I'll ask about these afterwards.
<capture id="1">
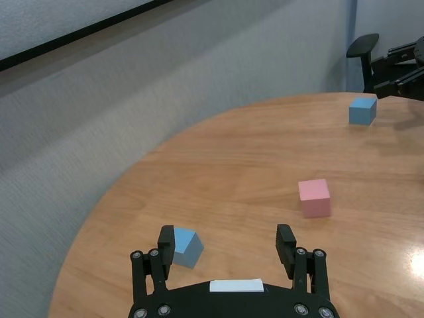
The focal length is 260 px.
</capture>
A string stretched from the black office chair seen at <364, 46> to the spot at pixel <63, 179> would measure one thousand one hundred seventy-one millimetres.
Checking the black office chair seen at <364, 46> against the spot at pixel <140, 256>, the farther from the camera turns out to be the black office chair seen at <364, 46>.
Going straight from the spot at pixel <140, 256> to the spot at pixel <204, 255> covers one hundred seventy-four millimetres.
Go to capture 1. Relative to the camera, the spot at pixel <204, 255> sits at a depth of three hundred one millimetres.
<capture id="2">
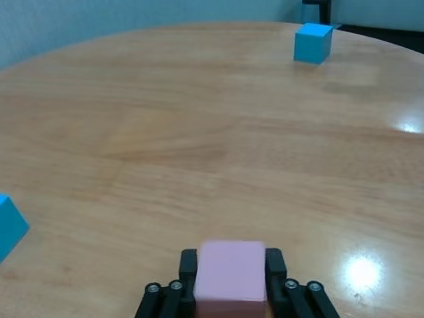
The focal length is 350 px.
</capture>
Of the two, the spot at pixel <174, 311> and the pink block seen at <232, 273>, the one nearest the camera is the spot at pixel <174, 311>.
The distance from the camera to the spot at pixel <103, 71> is four hundred one millimetres.
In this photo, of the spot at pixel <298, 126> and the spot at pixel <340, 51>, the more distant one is the spot at pixel <340, 51>.
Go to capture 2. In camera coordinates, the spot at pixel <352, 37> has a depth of four hundred nine millimetres.
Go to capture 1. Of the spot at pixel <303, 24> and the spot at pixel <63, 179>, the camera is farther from the spot at pixel <303, 24>.
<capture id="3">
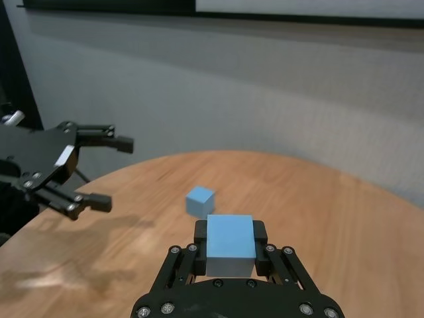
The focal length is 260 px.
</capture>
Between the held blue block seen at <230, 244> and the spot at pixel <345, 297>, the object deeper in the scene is the spot at pixel <345, 297>.
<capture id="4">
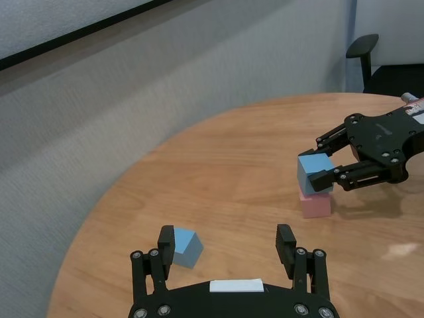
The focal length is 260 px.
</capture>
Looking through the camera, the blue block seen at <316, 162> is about two hundred sixty-seven millimetres away.
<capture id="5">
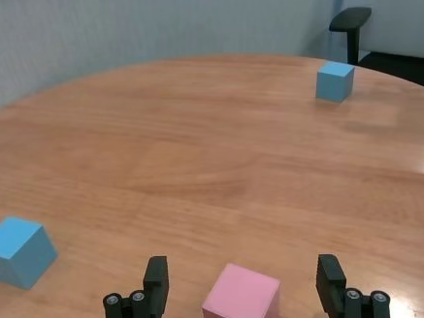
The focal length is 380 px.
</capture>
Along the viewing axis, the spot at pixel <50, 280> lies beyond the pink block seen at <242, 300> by sixty-two millimetres.
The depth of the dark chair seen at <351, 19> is one thousand one hundred thirty-two millimetres.
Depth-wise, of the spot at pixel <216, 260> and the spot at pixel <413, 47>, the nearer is the spot at pixel <216, 260>.
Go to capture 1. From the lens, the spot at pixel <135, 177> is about four hundred eighty-five millimetres away.
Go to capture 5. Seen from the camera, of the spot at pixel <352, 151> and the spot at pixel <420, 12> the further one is the spot at pixel <420, 12>.
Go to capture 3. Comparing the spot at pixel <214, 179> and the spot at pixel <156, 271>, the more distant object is the spot at pixel <214, 179>.
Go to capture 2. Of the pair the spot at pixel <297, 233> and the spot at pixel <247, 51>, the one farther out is the spot at pixel <247, 51>.
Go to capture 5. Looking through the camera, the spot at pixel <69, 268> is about two hundred fifty-three millimetres away.
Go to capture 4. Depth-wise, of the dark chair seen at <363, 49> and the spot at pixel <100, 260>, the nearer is the spot at pixel <100, 260>.
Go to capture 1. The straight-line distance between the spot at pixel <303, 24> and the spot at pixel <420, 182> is seven hundred ninety-seven millimetres.
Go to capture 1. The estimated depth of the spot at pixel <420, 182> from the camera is two hundred eighty-six millimetres.
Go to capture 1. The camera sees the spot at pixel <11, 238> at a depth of three hundred ninety-eight millimetres.
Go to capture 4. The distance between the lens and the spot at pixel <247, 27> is six hundred ninety-one millimetres.
